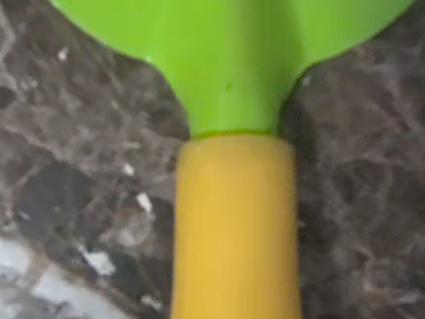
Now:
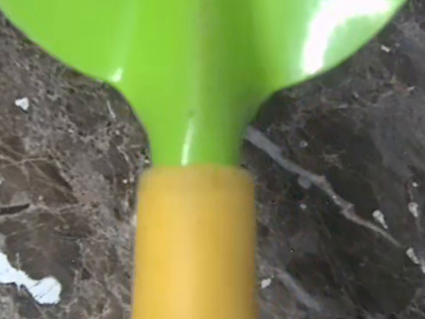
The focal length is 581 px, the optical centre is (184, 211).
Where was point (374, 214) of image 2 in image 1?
out of view
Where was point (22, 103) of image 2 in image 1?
out of view
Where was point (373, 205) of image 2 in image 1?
out of view
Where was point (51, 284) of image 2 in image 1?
out of view
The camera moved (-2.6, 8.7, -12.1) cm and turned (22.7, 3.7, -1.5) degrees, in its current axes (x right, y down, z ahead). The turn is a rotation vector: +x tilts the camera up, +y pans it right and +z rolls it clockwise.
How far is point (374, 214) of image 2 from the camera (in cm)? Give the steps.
Same point in image 1: out of view, so can't triangulate
Depth ≈ 19.7 cm
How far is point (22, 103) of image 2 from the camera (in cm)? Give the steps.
Same point in image 1: out of view, so can't triangulate
Depth ≈ 19.5 cm
